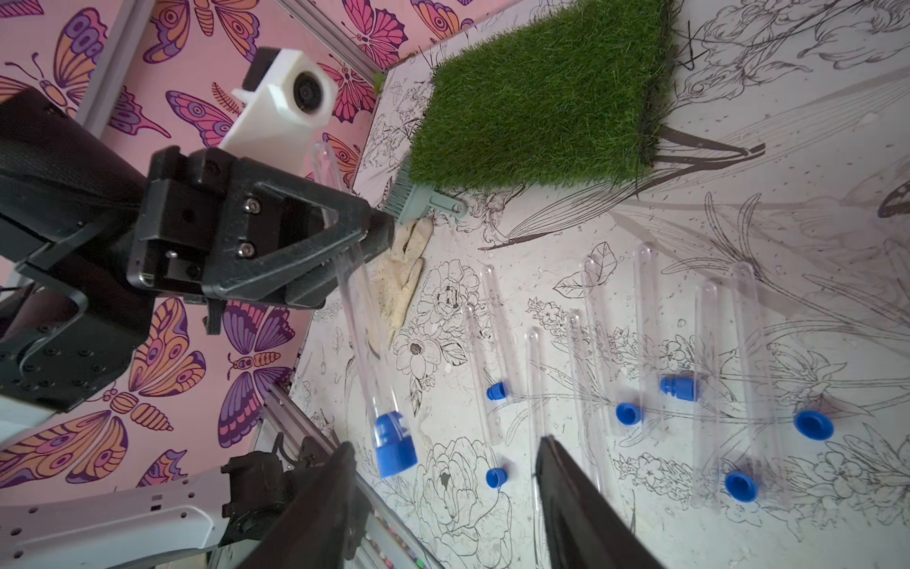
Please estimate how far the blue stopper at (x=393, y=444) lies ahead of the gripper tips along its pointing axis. ~2.3 cm
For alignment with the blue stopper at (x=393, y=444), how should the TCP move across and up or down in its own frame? left by 2.2 cm, down by 2.3 cm
